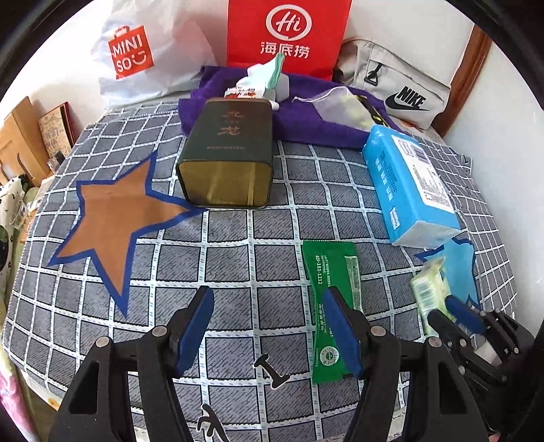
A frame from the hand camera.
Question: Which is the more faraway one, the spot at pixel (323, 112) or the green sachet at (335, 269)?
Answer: Probably the spot at pixel (323, 112).

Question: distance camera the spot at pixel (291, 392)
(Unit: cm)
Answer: Somewhere near 12.8 centimeters.

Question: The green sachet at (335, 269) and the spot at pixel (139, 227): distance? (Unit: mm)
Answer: Best guess: 189 millimeters.

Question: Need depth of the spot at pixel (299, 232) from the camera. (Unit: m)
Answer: The camera is 0.196 meters from the spot at pixel (299, 232).

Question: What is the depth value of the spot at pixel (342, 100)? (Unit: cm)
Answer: I'd estimate 29.1 centimeters.

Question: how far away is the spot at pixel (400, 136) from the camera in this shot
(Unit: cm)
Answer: Somewhere near 21.9 centimeters.

